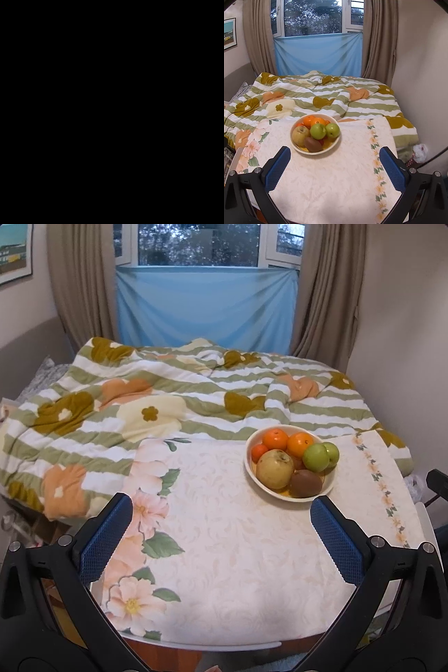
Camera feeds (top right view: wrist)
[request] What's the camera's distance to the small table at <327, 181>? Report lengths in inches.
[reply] 10.9 in
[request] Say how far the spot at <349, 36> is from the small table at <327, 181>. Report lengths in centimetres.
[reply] 156.9 cm
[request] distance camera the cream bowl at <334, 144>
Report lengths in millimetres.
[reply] 349 mm
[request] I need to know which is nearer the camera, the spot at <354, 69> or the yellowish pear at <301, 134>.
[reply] the yellowish pear at <301, 134>
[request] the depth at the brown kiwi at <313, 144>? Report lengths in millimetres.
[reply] 320 mm
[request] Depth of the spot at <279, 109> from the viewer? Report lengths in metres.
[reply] 0.799 m
